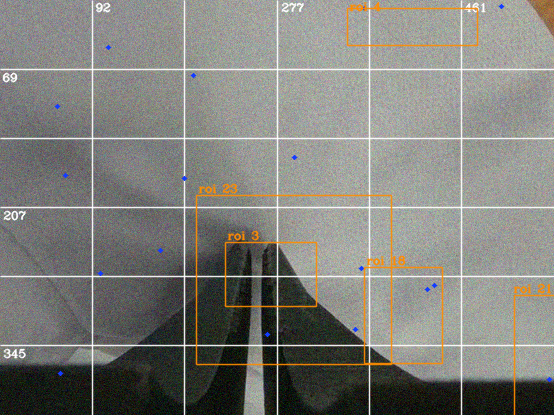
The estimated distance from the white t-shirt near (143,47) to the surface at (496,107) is 92 millimetres.
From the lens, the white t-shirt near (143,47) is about 128 millimetres away.
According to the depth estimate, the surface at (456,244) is 175 millimetres from the camera.
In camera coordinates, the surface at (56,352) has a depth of 148 millimetres.
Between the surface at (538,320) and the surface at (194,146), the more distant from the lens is the surface at (538,320).
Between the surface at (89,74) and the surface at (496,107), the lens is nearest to the surface at (89,74).
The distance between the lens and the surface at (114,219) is 141 millimetres.
